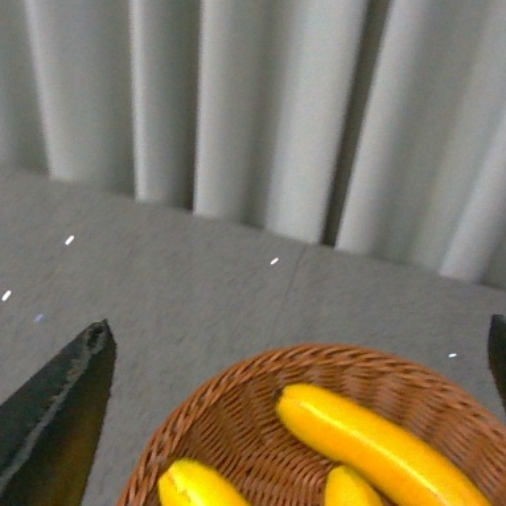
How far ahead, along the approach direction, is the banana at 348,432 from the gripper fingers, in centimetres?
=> 15.5 centimetres
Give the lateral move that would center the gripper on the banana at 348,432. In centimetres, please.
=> right by 6.3 centimetres
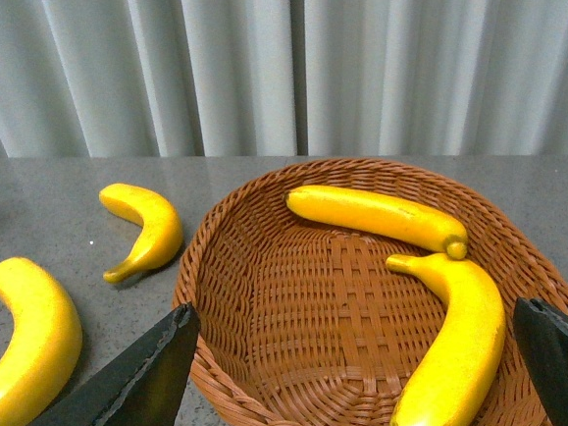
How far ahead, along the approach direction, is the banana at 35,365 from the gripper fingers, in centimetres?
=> 8.4 centimetres
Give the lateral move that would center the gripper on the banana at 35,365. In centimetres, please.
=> left by 17.7 centimetres
